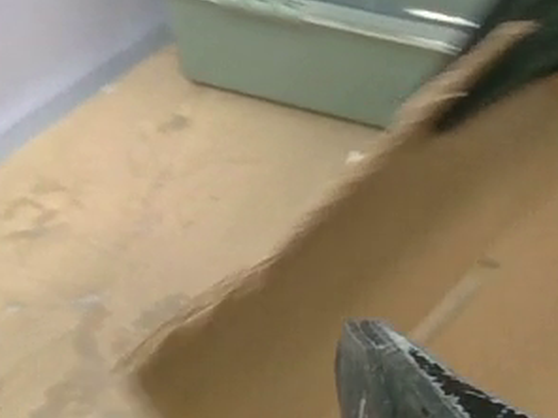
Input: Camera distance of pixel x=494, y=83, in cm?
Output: about 19.1 centimeters
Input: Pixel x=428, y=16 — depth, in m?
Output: about 0.485 meters
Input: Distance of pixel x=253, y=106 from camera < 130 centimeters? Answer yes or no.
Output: yes
